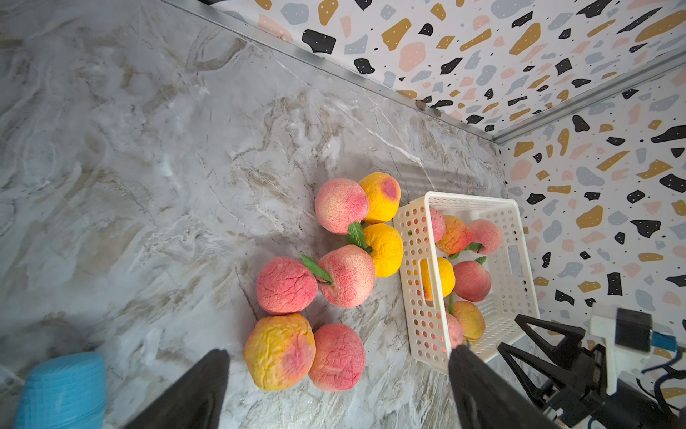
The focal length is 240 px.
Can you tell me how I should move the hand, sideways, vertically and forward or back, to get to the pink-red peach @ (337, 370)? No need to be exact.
left: 0 cm, down: 16 cm, forward: 10 cm
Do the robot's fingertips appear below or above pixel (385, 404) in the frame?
above
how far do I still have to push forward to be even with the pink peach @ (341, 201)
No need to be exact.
around 21 cm
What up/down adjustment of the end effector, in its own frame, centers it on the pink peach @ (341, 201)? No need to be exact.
down: 2 cm
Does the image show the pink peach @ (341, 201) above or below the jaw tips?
above
